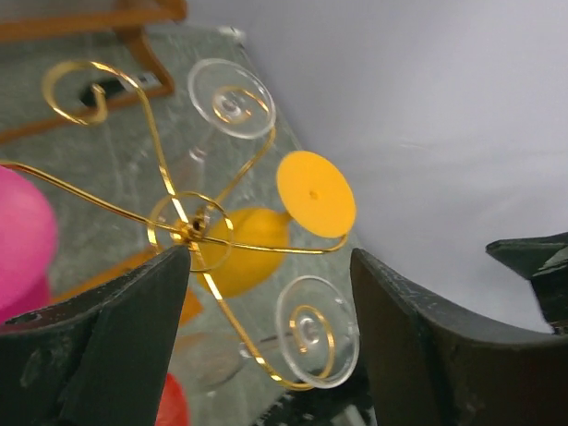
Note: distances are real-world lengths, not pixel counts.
Prompt: What's the straight distance from the spot at pixel (x=86, y=226) over to the spot at pixel (x=443, y=347)? Answer in a sentence.
Response: Measured point to point, the spot at pixel (x=86, y=226) and the spot at pixel (x=443, y=347) are 53.2 centimetres apart.

Prompt: what is distance between the spot at pixel (x=175, y=171) and the spot at pixel (x=390, y=6)
Answer in a sentence.
Response: The real-world distance between the spot at pixel (x=175, y=171) and the spot at pixel (x=390, y=6) is approximately 48.7 centimetres.

Prompt: Who is nearer to the camera, the spot at pixel (x=157, y=123) or the spot at pixel (x=86, y=226)? Answer in a sentence.
Response: Of the spot at pixel (x=157, y=123) and the spot at pixel (x=86, y=226), the shallower in depth is the spot at pixel (x=86, y=226).

Prompt: In the actual world, the spot at pixel (x=528, y=148) is how far from the spot at pixel (x=157, y=123)? Answer in a sentence.
Response: The distance separating the spot at pixel (x=528, y=148) and the spot at pixel (x=157, y=123) is roughly 62.8 centimetres.

